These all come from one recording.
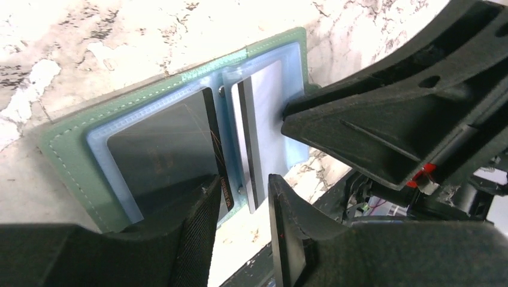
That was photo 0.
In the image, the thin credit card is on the left.
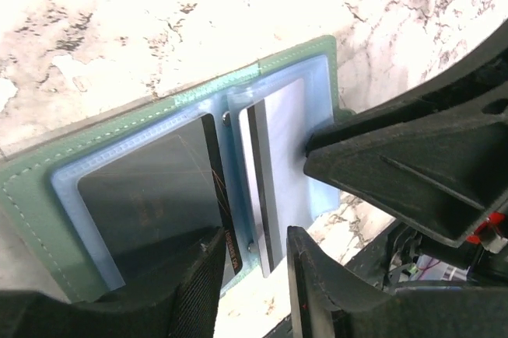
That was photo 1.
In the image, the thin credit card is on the left.
